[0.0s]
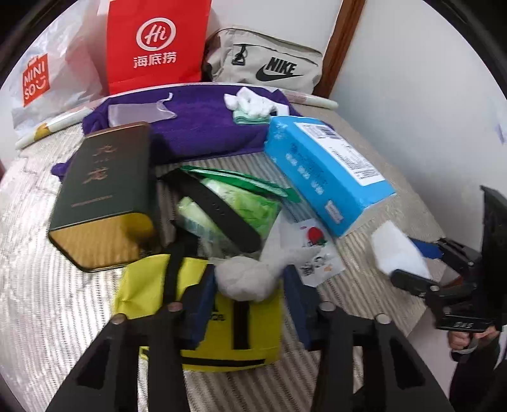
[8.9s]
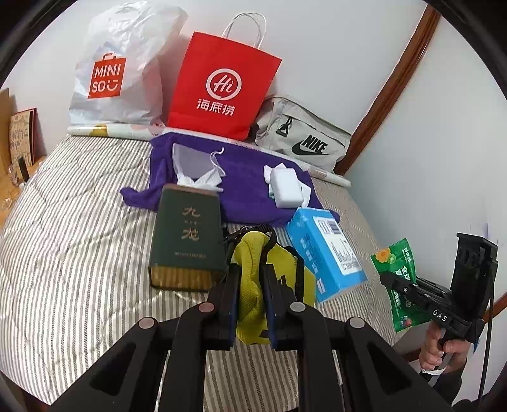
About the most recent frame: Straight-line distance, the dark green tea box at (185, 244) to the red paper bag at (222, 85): 40.1 centimeters.
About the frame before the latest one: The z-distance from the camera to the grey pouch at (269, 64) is 36.7 centimeters.
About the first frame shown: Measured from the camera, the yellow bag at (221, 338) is 10.5 centimeters away.
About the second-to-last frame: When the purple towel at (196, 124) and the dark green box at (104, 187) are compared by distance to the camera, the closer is the dark green box.
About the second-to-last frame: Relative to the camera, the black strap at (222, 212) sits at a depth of 15.0 centimeters.
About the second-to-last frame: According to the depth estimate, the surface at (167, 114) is 26.9 centimeters from the camera.
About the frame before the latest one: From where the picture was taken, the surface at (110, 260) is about 11.9 centimeters away.
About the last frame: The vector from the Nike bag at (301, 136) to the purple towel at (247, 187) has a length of 26.3 centimeters.
